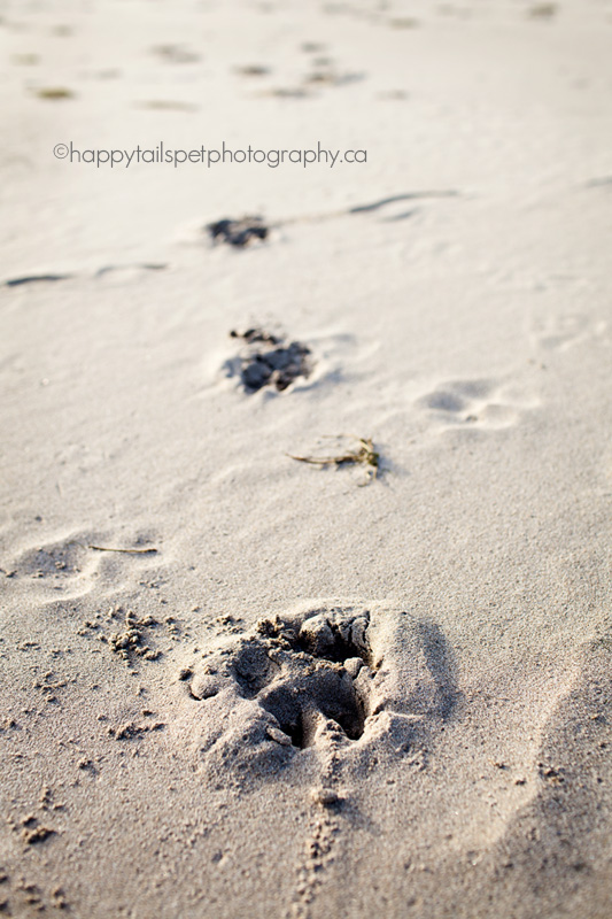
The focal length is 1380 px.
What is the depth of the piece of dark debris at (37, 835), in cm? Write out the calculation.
Edges: (23, 839), (54, 830)
Real size ≈ 2.3 cm
Size in pixels = √((54 - 23)² + (839 - 830)²) = 32 px
Depth = focal length × real size / size in pixels = 1380 × 2.3 / 32 = 99.2 cm
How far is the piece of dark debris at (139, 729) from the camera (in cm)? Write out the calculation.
Edges: (114, 738), (163, 722)
Real size ≈ 3.9 cm
Size in pixels = √((163 - 114)² + (738 - 722)²) = 52 px
Depth = focal length × real size / size in pixels = 1380 × 3.9 / 52 = 103.5 cm
